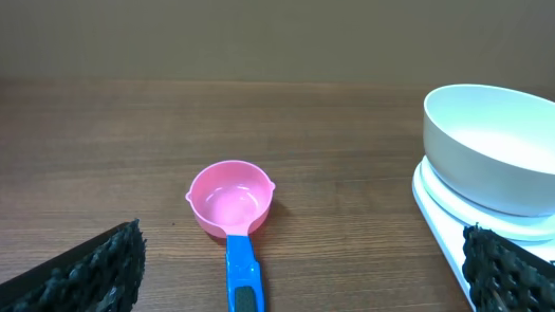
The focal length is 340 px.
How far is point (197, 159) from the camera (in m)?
0.41
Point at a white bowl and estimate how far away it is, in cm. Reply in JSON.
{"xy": [520, 153], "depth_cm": 37.3}
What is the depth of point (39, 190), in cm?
34.2
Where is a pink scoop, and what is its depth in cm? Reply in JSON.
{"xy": [229, 195], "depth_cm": 34.3}
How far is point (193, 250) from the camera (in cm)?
29.5
